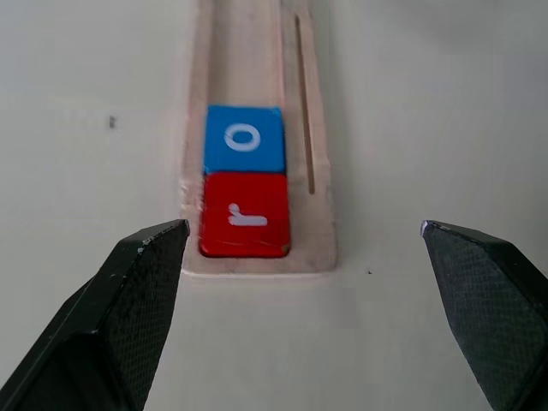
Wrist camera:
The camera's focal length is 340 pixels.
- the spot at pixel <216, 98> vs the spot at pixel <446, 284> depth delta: 6 cm
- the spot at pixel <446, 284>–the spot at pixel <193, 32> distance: 16 cm
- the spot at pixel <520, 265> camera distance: 7 cm
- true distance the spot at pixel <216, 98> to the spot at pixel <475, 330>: 13 cm
